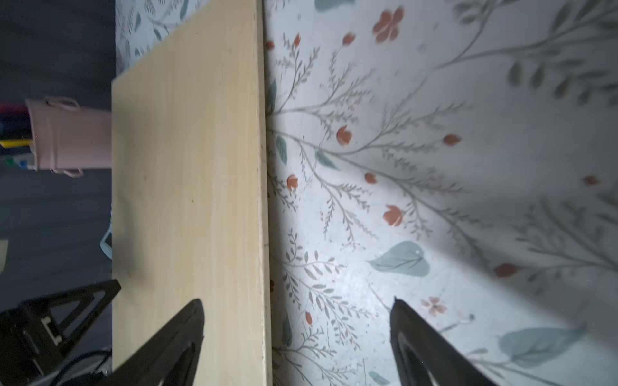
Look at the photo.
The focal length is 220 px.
**i need the depth for point (327, 183)
Round it.**
15 cm

**What is the distance between point (327, 183) and point (377, 208), measured point to point? Round it.**
4 cm

**how far is it point (476, 203) to point (81, 78)
Round it.**
63 cm

